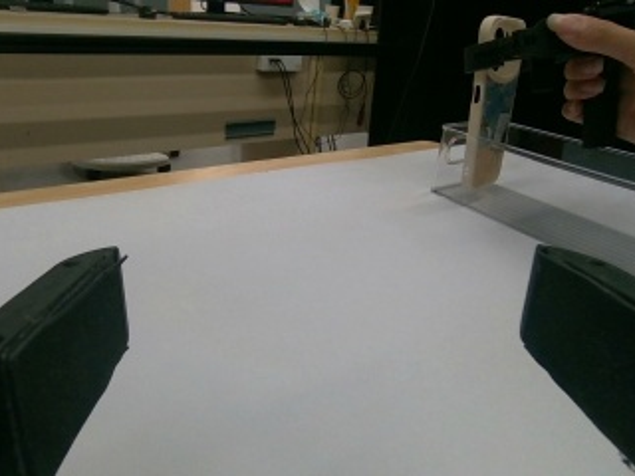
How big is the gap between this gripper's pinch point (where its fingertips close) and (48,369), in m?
0.067

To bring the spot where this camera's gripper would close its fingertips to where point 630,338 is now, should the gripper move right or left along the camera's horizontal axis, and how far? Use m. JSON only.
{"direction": "right", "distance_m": 0.053}

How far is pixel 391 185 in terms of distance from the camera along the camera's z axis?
50.6 centimetres

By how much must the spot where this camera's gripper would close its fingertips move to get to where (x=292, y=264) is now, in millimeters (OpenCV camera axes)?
(-18, 13, 214)

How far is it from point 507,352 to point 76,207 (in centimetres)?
36.4

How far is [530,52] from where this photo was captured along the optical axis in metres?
0.374

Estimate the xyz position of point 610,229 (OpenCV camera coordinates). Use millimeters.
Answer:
(280, -9, 439)

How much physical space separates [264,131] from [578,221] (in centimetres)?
137.1

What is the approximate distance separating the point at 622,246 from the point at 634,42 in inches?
6.69

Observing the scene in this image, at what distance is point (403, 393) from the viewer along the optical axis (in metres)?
0.225

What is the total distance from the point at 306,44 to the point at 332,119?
574 mm

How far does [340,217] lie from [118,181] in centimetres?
27.6

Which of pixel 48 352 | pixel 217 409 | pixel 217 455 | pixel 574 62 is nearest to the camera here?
pixel 48 352

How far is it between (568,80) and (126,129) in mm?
1323

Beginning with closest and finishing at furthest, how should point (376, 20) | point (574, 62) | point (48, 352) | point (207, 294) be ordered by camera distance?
point (48, 352) < point (207, 294) < point (574, 62) < point (376, 20)

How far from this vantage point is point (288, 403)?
0.210 meters

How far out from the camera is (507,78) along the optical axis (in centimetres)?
45.3

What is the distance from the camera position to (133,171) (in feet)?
6.556

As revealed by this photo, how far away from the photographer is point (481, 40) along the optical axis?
43.5cm

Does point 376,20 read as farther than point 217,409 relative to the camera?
Yes

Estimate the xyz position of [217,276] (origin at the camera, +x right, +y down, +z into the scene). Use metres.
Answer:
(-0.072, 0.028, 0.302)

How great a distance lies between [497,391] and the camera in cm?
23.4

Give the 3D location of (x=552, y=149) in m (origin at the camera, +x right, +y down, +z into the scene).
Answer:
(0.241, -0.091, 0.466)

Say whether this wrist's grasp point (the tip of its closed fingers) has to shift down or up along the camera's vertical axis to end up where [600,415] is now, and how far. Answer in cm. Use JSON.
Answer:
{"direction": "down", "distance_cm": 2.5}

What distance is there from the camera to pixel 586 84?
0.383 meters

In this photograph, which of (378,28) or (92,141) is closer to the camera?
(92,141)

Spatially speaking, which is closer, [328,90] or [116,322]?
[116,322]
